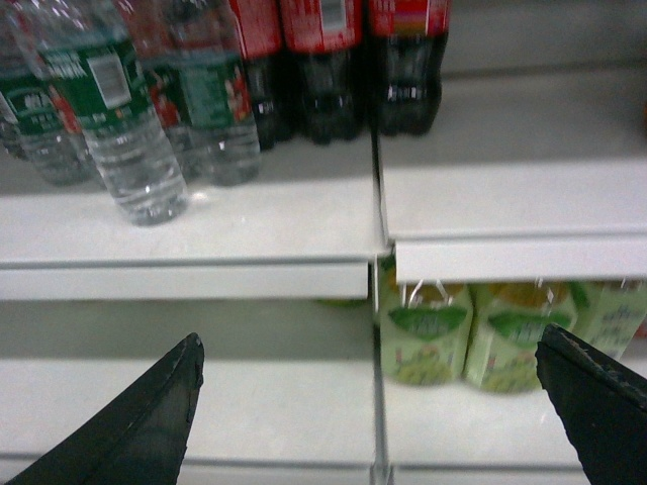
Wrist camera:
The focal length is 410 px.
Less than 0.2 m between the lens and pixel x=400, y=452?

no

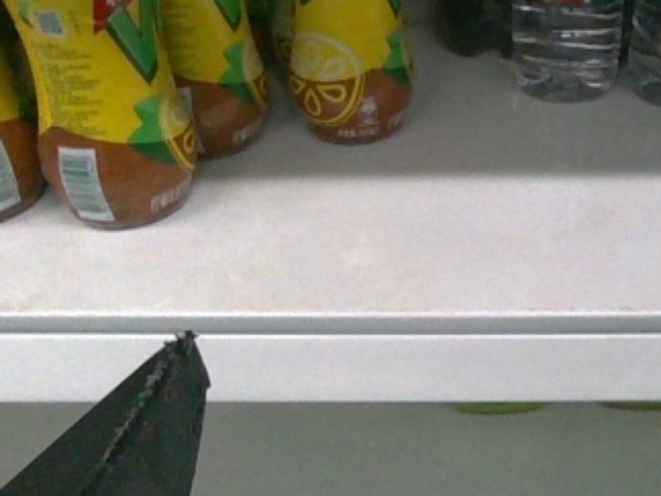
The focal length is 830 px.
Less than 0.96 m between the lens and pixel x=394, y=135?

yes

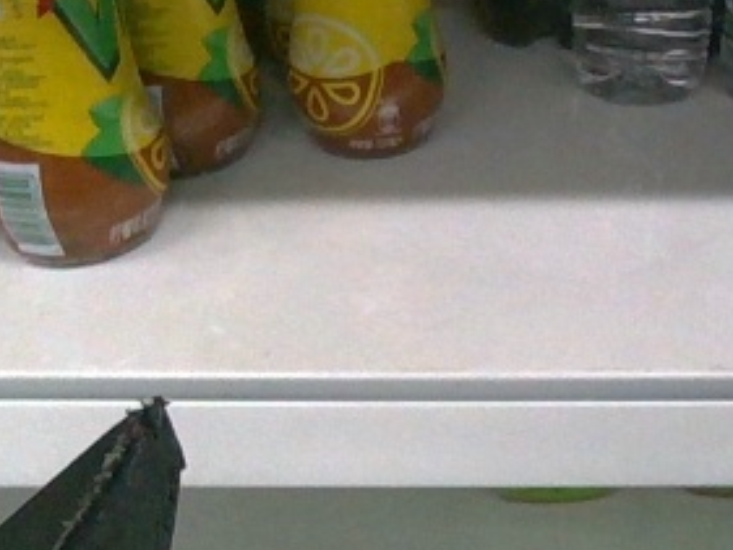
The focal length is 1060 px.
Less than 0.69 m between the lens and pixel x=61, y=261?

yes

